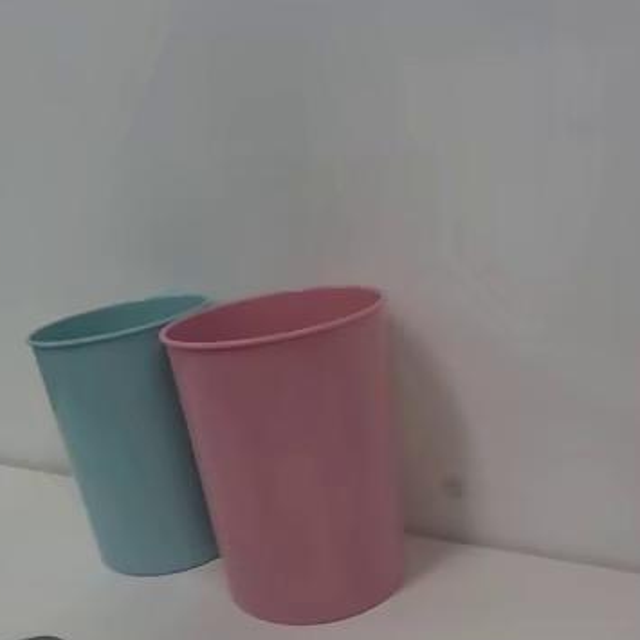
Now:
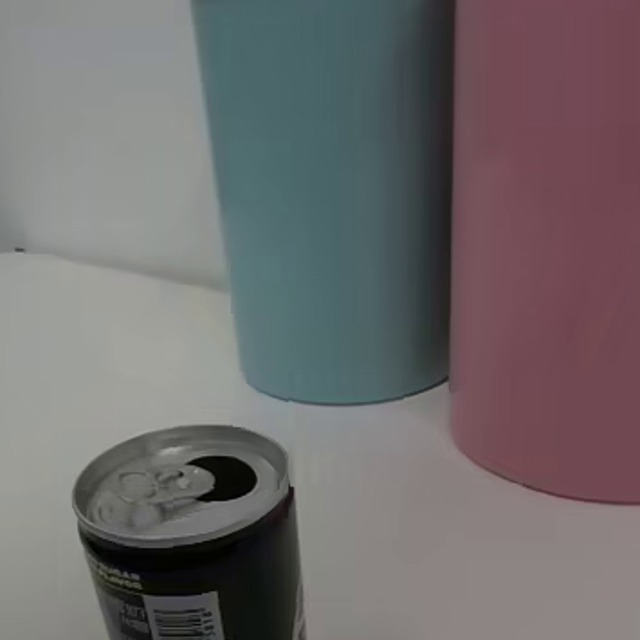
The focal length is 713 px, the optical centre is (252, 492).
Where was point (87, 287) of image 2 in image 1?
out of view
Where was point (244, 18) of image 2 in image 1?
[61, 364]
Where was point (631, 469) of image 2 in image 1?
[313, 605]
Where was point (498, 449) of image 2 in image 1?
[246, 599]
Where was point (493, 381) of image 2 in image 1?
[233, 560]
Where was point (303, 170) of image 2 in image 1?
[111, 441]
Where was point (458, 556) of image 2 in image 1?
out of view
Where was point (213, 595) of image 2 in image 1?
out of view
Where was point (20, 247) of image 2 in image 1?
out of view
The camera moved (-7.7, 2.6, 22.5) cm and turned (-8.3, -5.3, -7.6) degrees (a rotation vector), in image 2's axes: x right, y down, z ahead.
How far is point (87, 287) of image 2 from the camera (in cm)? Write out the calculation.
Match in image 1: out of view, so can't triangulate
Estimated depth ~ 72.6 cm
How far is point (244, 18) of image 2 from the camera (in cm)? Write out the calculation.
Match in image 1: (61, 364)
Lens distortion: too large to triangulate
Estimated depth ~ 33.5 cm
